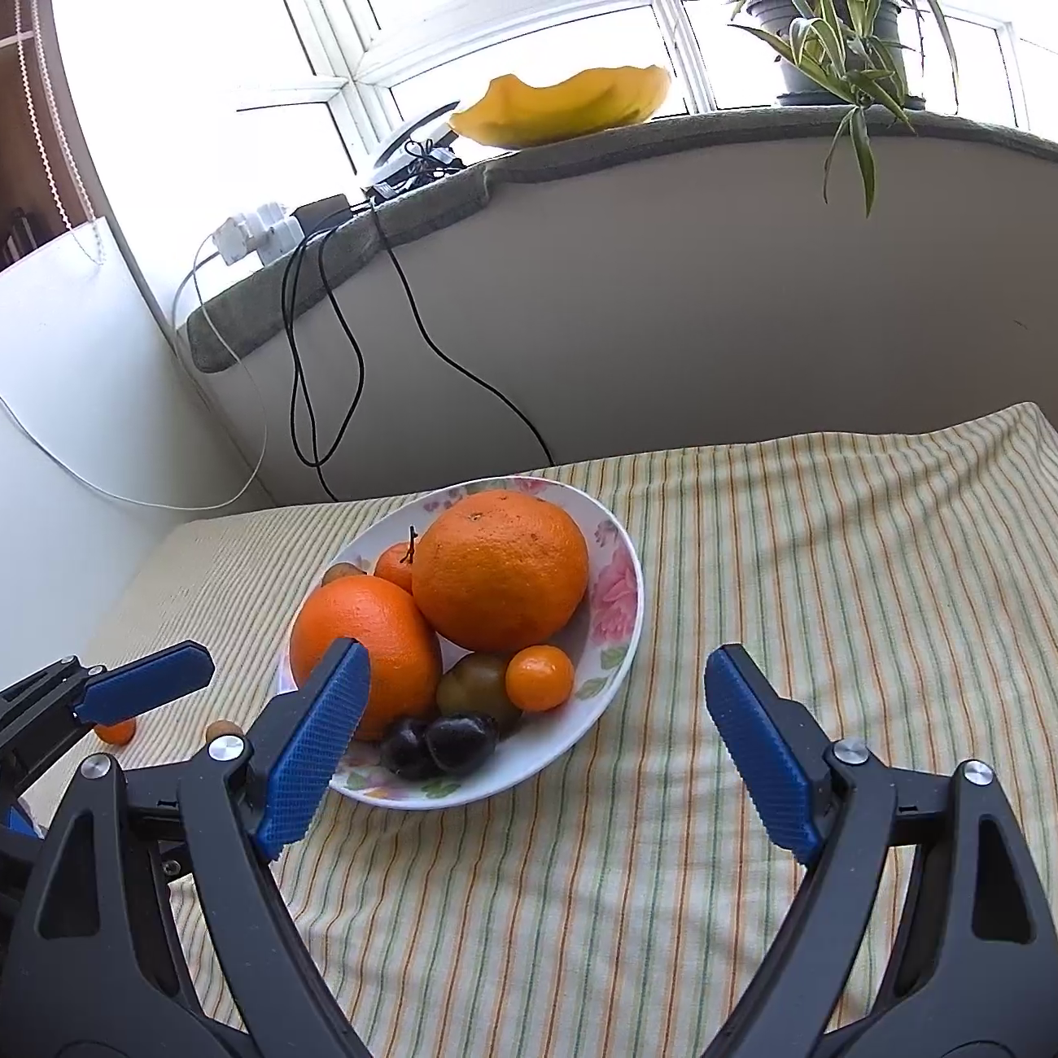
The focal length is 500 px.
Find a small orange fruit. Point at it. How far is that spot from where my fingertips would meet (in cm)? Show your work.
Where the fingertips would meet: pixel (538, 654), depth ≈ 12.9 cm
Small orange fruit: pixel (537, 681), depth ≈ 16.6 cm
Forward = object depth - fingertip depth = 16.6 - 12.9 = 3.7 cm
Right of the fingertips ≈ 0.0 cm
Down from the fingertips ≈ 2.1 cm
Total distance = √(forward² + right² + down²) = √(3.7² + 0.0² + 2.1²) = 4.3 cm
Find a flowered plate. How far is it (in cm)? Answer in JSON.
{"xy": [601, 637], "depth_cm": 18.9}
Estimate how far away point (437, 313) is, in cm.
40.7
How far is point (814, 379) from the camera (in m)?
0.374
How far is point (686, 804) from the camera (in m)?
0.148
